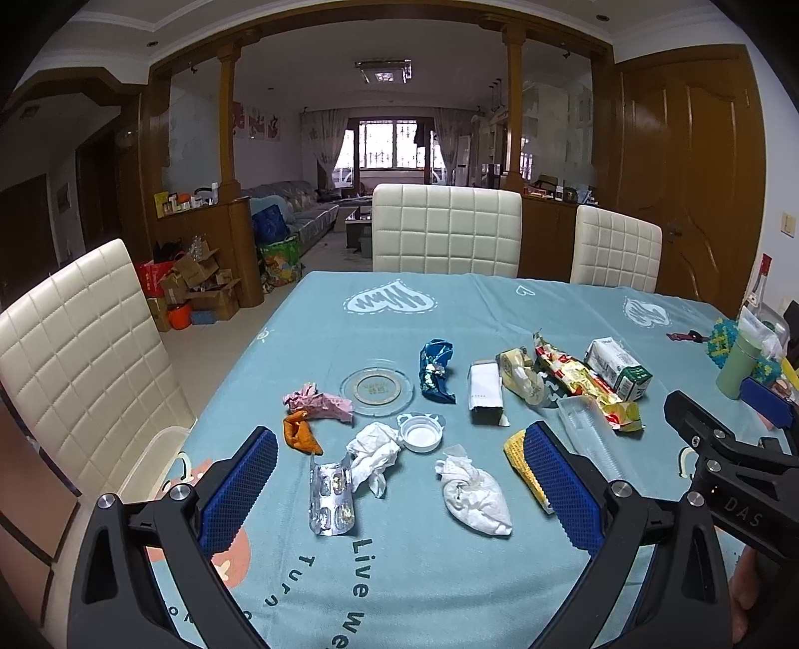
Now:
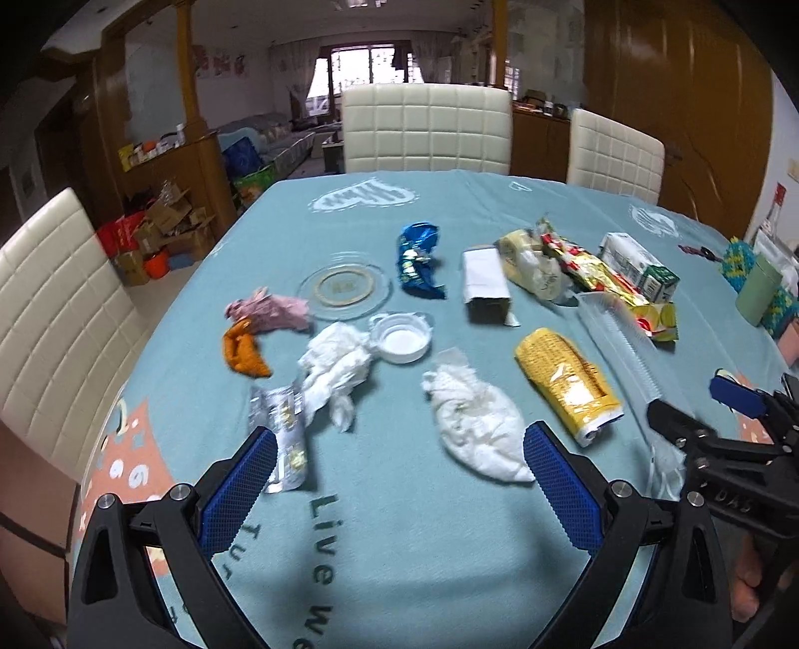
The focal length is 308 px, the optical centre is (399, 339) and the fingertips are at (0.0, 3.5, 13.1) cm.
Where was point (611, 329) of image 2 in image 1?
[585, 425]
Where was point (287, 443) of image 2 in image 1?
[337, 502]
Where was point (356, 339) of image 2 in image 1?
[390, 435]
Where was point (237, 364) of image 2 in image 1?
[295, 443]
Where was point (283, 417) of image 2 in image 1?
[335, 484]
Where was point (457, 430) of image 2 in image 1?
[457, 499]
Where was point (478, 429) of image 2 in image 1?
[471, 499]
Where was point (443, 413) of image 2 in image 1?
[448, 488]
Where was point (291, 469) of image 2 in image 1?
[340, 520]
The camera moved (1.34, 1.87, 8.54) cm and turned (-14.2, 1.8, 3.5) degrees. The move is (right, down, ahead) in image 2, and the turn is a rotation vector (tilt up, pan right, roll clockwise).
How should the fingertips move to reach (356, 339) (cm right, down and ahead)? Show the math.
Match in image 1: (390, 435)
Lens distortion: small
Corrected for the turn = (390, 435) rotated by (14.2, -1.8, -3.5) degrees = (384, 356)
Parallax in x = 384 - 356 = 28 px
Pixels from centre = 384 - 399 = -15 px
Depth = (focal length * move right - pixels from centre * move ahead) / parallax = (308 * 1.34 - (-15) * 8.54) / 28 = (412.72 - (-128.1)) / 28 = 540.82 / 28 = 19.3 cm
Right of the camera = (x - centre x) * depth / focal length = (356 - 399) * 19.3 / 308 = -2.7 cm
Down from the camera = (y - centre y) * depth / focal length = (339 - 339) * 19.3 / 308 = 0.0 cm
From the fingertips = (right, down, depth) - fingertips = (-2.7, 0.0, 19.3) - (0.0, 3.5, 13.1) = (-2.7, -3.5, 6.2) cm
Is that point where the fingertips would close? no
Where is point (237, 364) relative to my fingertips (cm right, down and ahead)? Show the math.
Match in image 1: (295, 443)
Lens distortion: too large to triangulate
Estimated depth: about 20.1 cm
Right of the camera: about -11.8 cm
Down from the camera: about 1.9 cm
From the fingertips = (right, down, depth) - fingertips = (-11.8, 1.9, 20.1) - (0.0, 3.5, 13.1) = (-11.8, -1.6, 7.0) cm
Is that point where the fingertips would close? no
